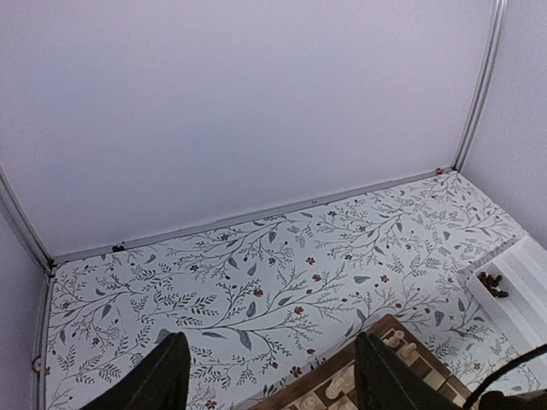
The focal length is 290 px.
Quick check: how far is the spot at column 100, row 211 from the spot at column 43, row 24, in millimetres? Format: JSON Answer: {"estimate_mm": 359}
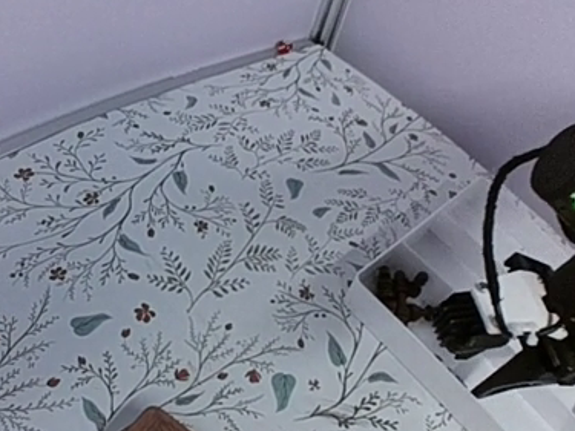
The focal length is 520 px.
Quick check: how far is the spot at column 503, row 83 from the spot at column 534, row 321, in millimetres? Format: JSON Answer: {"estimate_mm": 444}
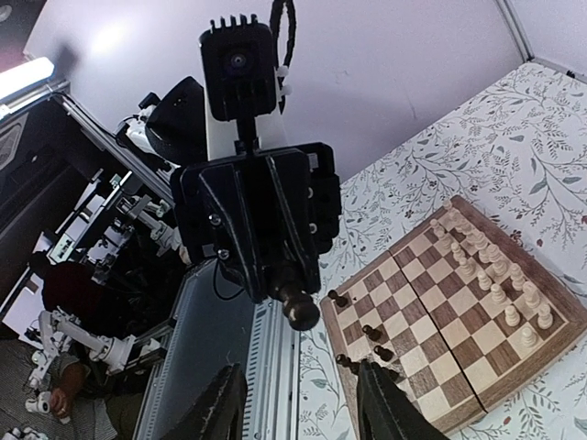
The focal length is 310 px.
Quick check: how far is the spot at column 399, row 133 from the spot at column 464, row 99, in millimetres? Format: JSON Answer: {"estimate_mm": 199}
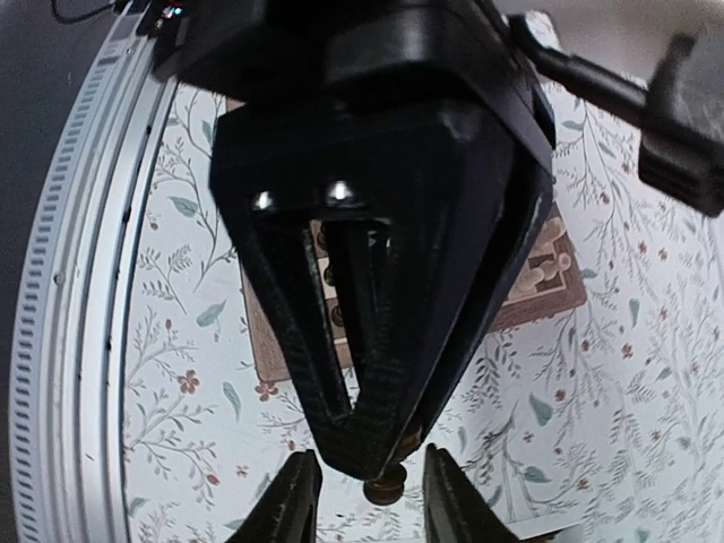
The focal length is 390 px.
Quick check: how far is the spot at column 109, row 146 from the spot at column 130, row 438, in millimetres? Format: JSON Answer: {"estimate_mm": 274}
